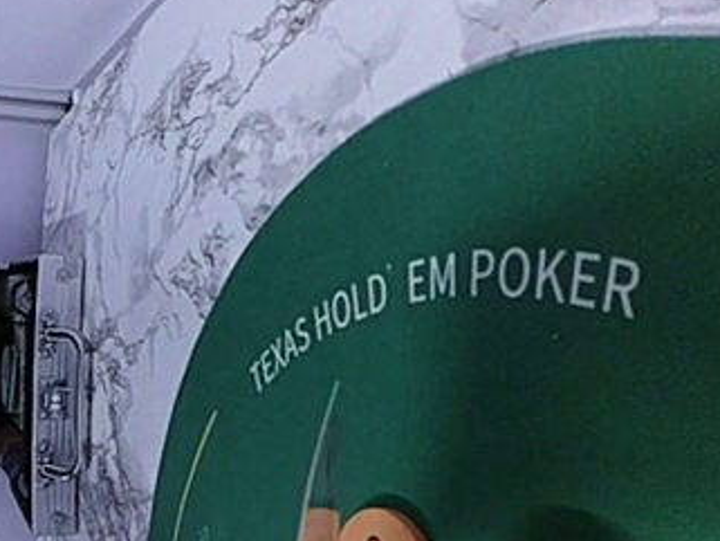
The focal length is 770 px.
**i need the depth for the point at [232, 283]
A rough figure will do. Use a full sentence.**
The distance from the camera to the point at [232, 283] is 12 in.

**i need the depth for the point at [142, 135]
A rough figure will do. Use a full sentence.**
The distance from the camera to the point at [142, 135] is 17 in.

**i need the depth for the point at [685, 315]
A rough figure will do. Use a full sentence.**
The distance from the camera to the point at [685, 315] is 5 in.

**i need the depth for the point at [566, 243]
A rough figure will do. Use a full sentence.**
The distance from the camera to the point at [566, 243] is 6 in.

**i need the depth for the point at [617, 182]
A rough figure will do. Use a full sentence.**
The distance from the camera to the point at [617, 182] is 6 in.

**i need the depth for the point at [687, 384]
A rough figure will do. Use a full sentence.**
The distance from the camera to the point at [687, 384] is 5 in.

